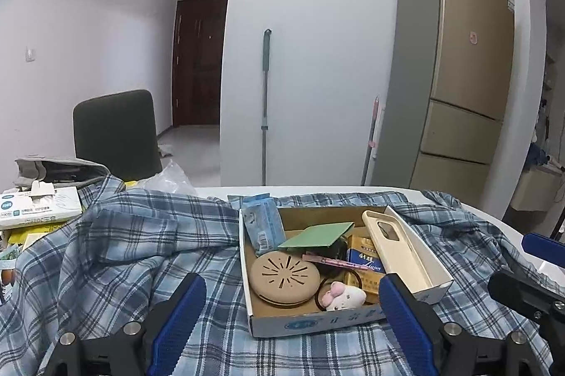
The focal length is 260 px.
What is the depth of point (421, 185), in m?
1.10
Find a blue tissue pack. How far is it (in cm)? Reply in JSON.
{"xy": [259, 210], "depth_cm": 32.0}
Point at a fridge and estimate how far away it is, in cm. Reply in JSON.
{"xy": [448, 90], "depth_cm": 86.4}
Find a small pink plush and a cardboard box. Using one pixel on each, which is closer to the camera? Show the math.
Small pink plush: at (342, 296), depth ≈ 24.2 cm
Cardboard box: at (268, 321), depth ≈ 20.6 cm
Compare the depths: 20.6 < 24.2
Answer: cardboard box
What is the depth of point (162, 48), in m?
2.74
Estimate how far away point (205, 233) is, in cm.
32.6
